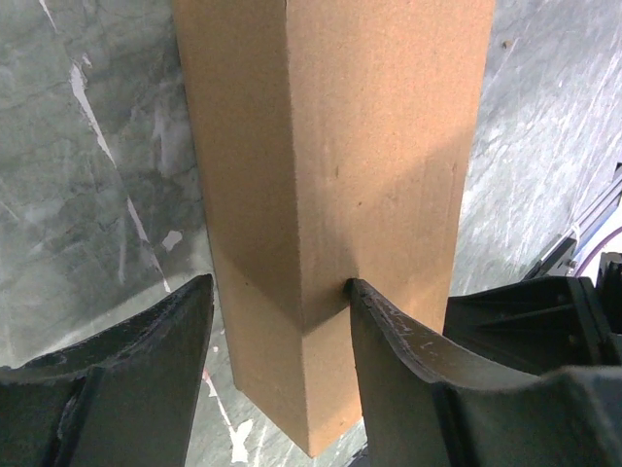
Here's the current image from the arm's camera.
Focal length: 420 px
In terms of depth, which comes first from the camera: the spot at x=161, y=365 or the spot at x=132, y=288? spot at x=161, y=365
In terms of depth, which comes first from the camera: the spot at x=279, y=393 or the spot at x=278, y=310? spot at x=278, y=310
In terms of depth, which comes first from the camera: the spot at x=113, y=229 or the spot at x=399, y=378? spot at x=399, y=378
